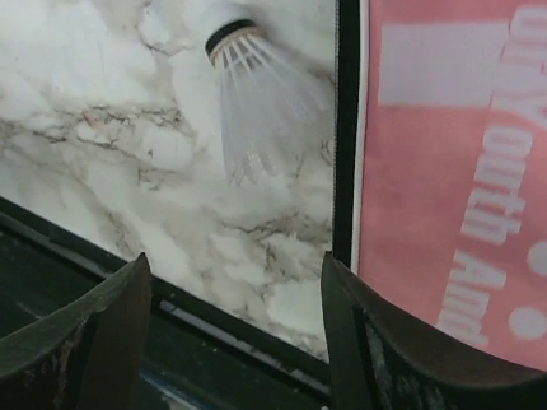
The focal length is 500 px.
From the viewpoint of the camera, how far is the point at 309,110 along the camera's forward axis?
0.24 meters

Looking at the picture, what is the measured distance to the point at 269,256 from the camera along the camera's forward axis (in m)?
0.28

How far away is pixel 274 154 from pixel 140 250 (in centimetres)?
12.7

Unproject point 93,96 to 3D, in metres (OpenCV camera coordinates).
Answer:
(-0.109, -0.066, 0.297)

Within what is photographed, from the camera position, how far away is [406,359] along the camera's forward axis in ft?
0.24

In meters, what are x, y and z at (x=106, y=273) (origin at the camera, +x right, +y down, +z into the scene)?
(-0.121, 0.049, 0.356)

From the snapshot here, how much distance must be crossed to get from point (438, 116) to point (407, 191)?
0.03 metres

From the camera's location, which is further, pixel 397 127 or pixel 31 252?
pixel 31 252

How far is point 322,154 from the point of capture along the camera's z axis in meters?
0.25

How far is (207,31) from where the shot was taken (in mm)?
248

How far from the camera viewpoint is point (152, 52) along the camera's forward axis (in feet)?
0.88

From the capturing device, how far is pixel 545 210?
165 millimetres

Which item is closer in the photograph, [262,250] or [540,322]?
[540,322]

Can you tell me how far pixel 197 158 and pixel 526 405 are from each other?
0.816 feet

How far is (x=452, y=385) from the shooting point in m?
0.05

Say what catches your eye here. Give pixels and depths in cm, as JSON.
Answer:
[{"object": "shuttlecock", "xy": [258, 106], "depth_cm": 25.0}]

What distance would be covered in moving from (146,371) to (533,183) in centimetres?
31.0

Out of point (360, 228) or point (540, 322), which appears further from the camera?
point (360, 228)
